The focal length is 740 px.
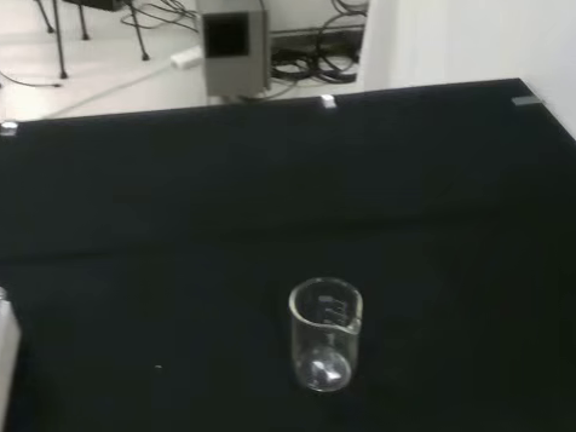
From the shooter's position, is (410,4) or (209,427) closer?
(209,427)

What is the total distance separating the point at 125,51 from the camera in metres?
2.857

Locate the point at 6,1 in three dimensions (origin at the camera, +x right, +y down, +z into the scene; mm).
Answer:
(-1219, -930, 3213)

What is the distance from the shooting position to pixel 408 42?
1824mm

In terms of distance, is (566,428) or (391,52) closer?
(566,428)

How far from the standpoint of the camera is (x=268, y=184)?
100.9 centimetres

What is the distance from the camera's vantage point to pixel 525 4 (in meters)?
1.245

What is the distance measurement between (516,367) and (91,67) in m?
2.330

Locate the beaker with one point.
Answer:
(324, 335)

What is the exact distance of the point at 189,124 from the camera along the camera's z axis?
3.720ft

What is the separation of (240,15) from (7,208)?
1454mm

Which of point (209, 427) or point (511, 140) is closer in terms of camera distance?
point (209, 427)

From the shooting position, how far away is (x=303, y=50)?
9.232 feet

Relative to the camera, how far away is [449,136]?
110.9 centimetres

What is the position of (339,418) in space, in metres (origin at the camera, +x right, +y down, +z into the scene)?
(0.049, 0.194, 0.710)

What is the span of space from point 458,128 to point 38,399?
714 millimetres

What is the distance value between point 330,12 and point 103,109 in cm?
91.2

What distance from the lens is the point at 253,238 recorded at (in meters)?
0.917
